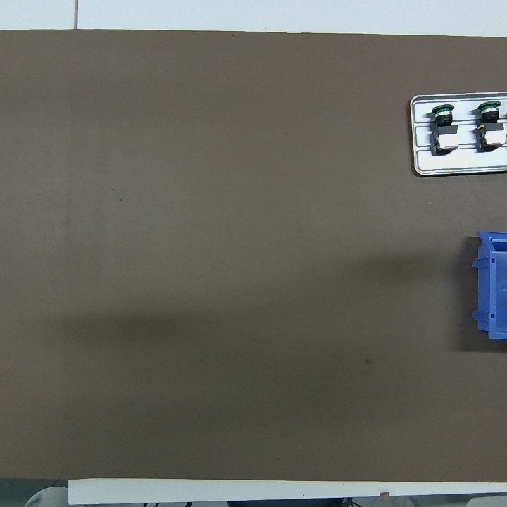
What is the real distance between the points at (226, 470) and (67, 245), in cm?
47.6
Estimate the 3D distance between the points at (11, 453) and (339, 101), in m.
0.835
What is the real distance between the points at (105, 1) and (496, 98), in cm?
73.8
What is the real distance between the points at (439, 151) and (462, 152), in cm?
4.7
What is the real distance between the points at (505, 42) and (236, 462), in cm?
89.0
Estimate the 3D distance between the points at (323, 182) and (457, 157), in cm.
24.6
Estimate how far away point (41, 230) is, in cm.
84.9
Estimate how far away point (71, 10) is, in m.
0.886
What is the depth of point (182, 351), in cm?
84.2
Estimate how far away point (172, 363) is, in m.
0.838
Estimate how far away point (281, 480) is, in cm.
81.6
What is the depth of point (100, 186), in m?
0.858
